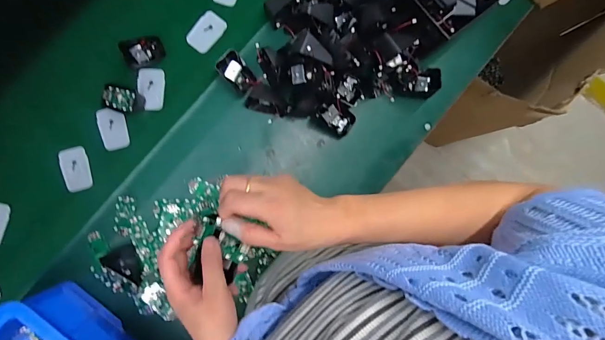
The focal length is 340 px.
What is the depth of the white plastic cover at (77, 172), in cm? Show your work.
Edge pixels: (70, 148), (81, 191)
Physical span ~ 7.6 cm
Apparent span = sqrt((81 - 70)**2 + (191 - 148)**2) = 44 px
Distance = focal length * physical span / apparent span = 340 * 7.6 / 44 = 58.7 cm
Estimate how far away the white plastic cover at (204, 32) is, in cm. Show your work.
Edge pixels: (219, 16), (193, 48)
Physical span ~ 7.4 cm
Apparent span = sqrt((219 - 193)**2 + (48 - 16)**2) = 41 px
Distance = focal length * physical span / apparent span = 340 * 7.4 / 41 = 61.4 cm
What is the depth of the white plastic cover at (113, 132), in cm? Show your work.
Edge pixels: (108, 108), (118, 150)
Physical span ~ 7.4 cm
Apparent span = sqrt((118 - 108)**2 + (150 - 108)**2) = 43 px
Distance = focal length * physical span / apparent span = 340 * 7.4 / 43 = 58.5 cm
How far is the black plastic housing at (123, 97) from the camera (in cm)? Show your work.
Edge pixels: (102, 95), (144, 105)
Physical span ~ 7.3 cm
Apparent span = sqrt((144 - 102)**2 + (105 - 95)**2) = 43 px
Distance = focal length * physical span / apparent span = 340 * 7.3 / 43 = 57.7 cm
